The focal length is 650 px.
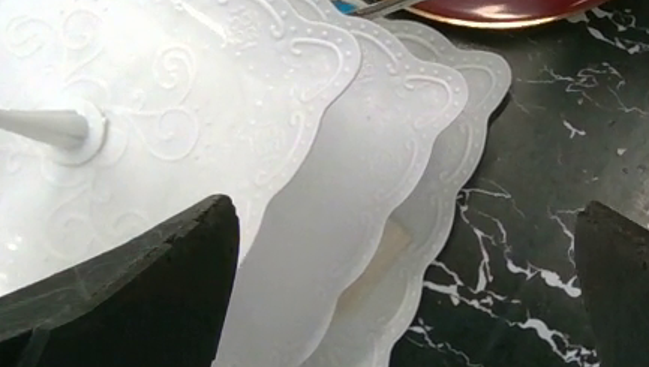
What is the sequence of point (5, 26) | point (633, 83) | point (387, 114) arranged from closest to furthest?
point (5, 26)
point (387, 114)
point (633, 83)

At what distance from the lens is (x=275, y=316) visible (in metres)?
0.313

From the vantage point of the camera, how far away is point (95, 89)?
216mm

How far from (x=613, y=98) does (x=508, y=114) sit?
7.2cm

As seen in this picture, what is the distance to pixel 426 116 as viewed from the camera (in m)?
0.301

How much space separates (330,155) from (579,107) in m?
0.209

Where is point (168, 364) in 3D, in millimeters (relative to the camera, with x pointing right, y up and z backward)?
(-25, -30, -114)

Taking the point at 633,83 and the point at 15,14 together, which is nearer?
the point at 15,14

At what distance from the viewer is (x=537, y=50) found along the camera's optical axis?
0.428 metres

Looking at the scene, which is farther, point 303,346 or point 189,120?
point 303,346

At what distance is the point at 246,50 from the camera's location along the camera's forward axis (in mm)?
205

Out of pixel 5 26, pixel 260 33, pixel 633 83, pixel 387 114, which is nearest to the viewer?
pixel 260 33

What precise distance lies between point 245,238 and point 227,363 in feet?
0.448

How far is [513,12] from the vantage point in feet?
1.387

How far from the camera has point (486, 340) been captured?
433 mm

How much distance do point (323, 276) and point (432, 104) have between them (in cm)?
9.5

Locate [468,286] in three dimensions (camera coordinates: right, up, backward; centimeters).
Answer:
(9.8, -7.0, -43.7)

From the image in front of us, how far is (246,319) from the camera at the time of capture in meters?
0.314

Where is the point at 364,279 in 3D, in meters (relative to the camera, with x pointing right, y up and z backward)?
(0.029, -0.063, -0.439)

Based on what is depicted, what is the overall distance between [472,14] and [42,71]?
0.292m

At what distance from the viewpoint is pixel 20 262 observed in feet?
0.722

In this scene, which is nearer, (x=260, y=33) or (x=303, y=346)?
(x=260, y=33)
